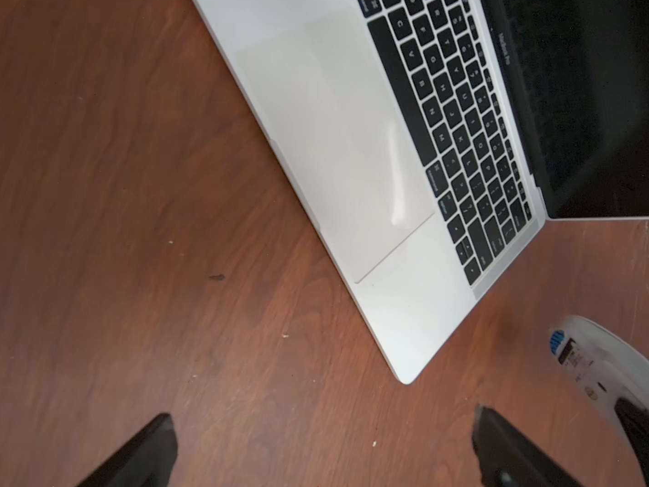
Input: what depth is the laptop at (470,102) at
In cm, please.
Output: 24.0 centimetres
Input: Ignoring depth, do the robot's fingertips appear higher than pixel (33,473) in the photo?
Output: yep
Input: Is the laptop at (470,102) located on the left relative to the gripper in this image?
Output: nope
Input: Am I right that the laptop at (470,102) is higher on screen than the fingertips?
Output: yep
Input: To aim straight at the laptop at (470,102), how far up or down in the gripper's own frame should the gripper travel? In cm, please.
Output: 7.3 centimetres up
